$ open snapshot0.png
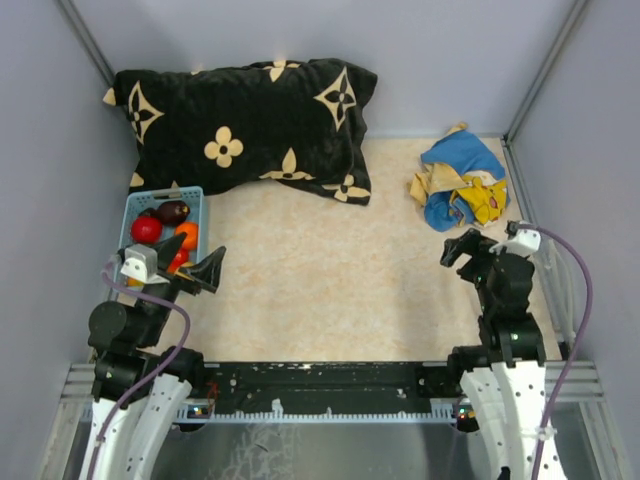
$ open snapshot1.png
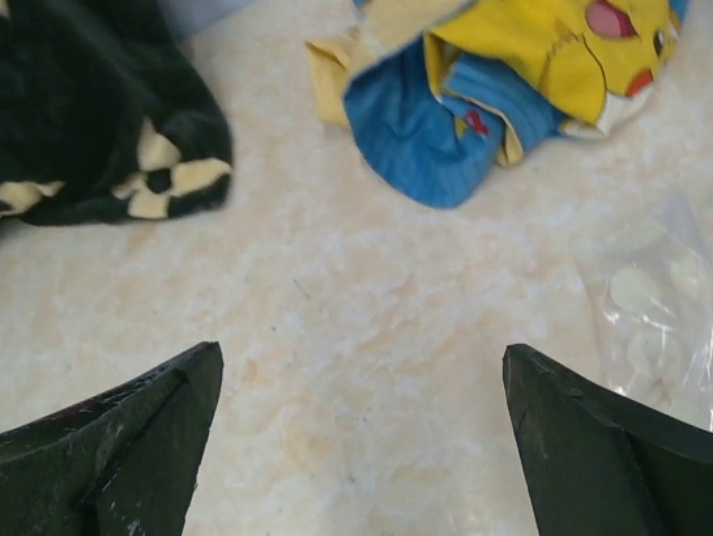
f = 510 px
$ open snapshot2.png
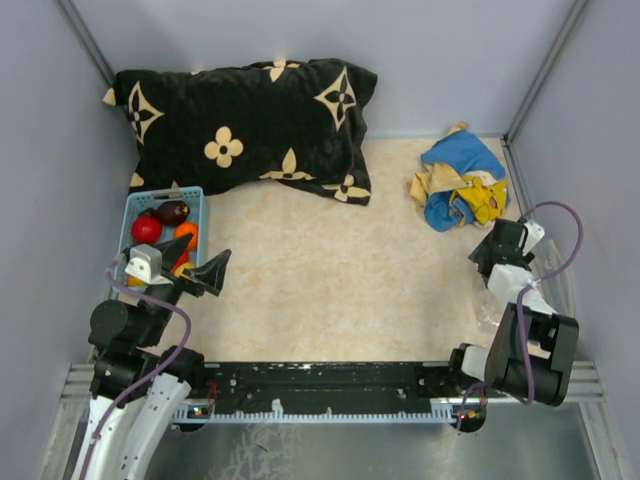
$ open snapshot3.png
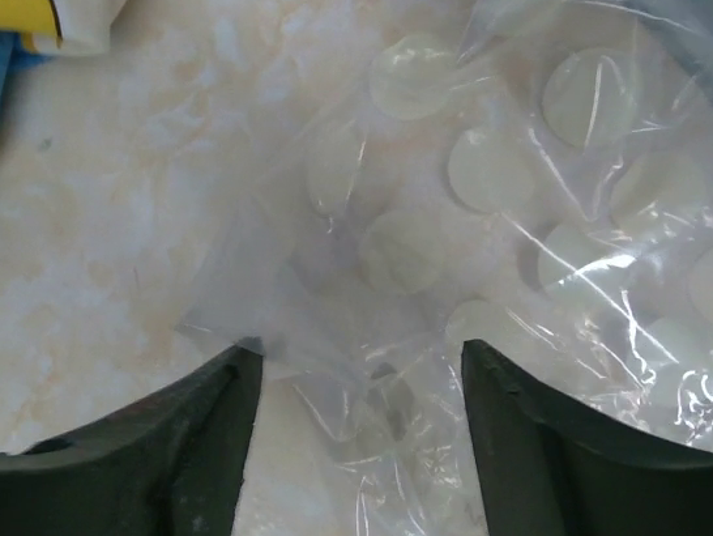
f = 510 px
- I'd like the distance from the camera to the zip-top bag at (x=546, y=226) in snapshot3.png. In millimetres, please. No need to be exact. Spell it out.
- one hundred seventy-two millimetres
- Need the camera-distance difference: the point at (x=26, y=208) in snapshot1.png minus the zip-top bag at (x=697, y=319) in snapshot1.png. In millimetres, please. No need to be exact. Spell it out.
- two hundred fifty-two millimetres
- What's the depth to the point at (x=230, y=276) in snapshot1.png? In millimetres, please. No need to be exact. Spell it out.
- four hundred fifty-three millimetres
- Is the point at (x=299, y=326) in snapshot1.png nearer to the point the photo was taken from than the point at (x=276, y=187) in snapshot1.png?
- yes
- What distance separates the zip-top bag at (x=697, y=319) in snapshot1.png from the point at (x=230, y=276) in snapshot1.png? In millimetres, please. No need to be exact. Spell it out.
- three hundred fifty-two millimetres
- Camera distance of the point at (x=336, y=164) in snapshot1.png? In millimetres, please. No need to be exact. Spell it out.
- four hundred fifty-two millimetres
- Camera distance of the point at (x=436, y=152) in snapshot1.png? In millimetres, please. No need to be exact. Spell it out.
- three hundred ninety-one millimetres
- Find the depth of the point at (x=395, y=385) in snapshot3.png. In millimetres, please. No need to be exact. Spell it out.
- one hundred eighty-one millimetres
